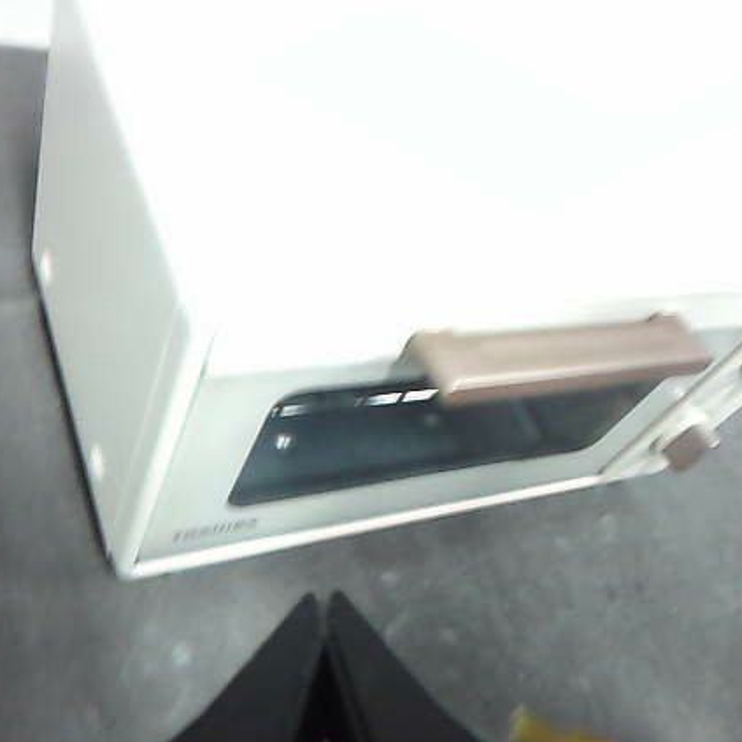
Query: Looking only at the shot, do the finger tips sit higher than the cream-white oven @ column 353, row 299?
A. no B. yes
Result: A
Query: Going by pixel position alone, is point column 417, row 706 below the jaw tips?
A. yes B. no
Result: A
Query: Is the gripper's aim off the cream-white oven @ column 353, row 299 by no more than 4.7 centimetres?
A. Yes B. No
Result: A
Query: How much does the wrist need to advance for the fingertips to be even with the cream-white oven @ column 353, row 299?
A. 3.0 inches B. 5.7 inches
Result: B
